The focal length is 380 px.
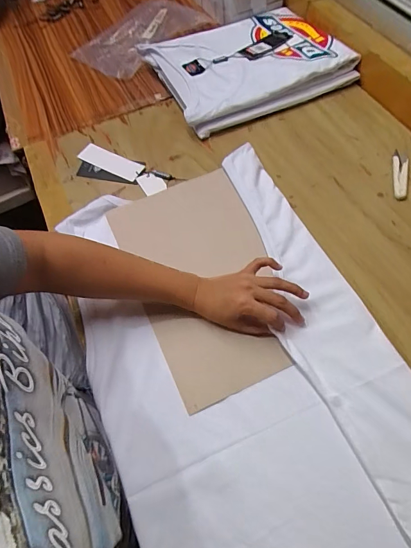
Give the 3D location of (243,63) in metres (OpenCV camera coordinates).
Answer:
(0.072, -0.403, 0.724)

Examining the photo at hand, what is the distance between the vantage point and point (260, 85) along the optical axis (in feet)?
2.231

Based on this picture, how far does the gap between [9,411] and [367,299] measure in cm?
42.6

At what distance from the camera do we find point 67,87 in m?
0.801

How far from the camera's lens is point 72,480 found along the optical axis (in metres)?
0.266

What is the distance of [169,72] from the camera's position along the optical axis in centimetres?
72.2

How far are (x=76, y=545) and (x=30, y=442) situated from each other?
0.069 meters

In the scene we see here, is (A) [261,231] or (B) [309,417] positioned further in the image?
(A) [261,231]

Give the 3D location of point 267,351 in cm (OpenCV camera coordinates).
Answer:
(7.5, 9.3, 46.5)

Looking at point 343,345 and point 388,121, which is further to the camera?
point 388,121

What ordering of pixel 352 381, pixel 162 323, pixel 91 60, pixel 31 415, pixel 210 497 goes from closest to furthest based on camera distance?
1. pixel 31 415
2. pixel 210 497
3. pixel 352 381
4. pixel 162 323
5. pixel 91 60

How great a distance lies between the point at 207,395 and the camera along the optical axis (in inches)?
17.42

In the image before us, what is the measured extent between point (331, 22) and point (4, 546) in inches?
37.00

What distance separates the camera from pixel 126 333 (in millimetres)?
483

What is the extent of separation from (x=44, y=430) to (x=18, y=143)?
590 millimetres

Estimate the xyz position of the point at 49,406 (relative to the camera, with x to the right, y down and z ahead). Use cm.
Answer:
(-11.7, 9.9, 28.6)

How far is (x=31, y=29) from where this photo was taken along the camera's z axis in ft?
3.082

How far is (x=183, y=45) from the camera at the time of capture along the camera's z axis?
77.7 cm

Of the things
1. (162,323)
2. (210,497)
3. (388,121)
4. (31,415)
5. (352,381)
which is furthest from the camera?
(388,121)

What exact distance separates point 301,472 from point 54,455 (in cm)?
25.4

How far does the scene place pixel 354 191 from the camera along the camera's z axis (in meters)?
0.597

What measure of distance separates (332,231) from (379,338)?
17.3 cm
